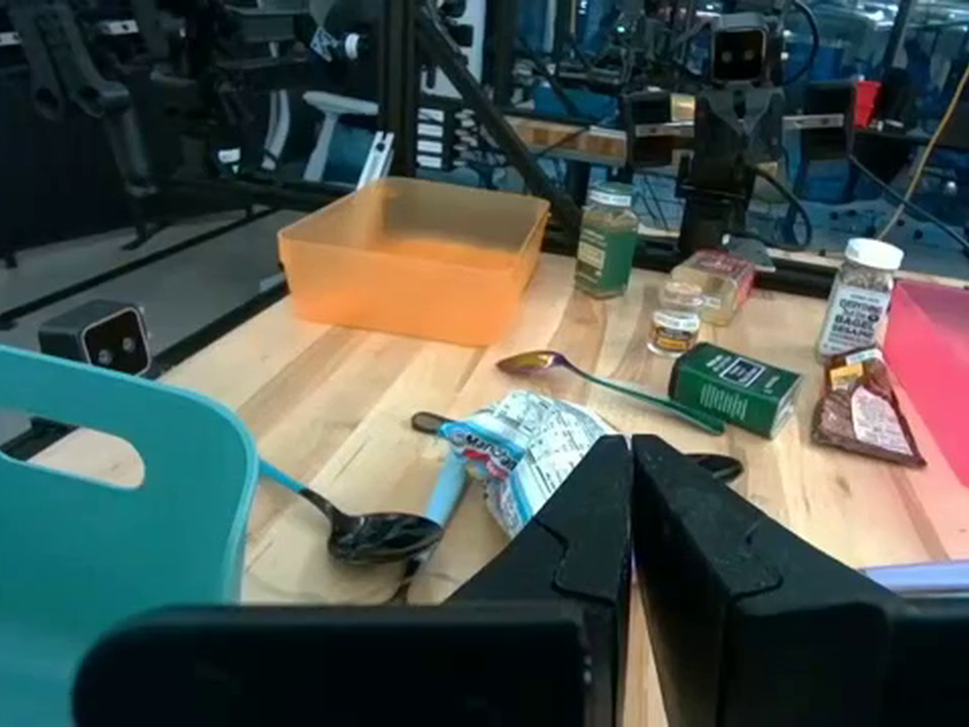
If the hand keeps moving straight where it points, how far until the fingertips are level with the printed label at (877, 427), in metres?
About 0.345 m

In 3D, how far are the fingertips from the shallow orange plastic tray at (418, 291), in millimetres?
About 430 mm

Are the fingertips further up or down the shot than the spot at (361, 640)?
Up

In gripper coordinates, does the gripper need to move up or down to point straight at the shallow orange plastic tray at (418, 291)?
Down

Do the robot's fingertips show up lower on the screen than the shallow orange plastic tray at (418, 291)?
Yes

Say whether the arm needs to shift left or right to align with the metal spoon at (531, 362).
Left

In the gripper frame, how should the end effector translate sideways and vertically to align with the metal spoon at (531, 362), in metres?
0.050 m to the left, then 0.116 m down

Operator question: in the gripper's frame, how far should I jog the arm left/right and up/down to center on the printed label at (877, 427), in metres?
0.206 m to the right, then 0.158 m down

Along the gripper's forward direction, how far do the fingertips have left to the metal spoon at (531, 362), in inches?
About 14.4 in

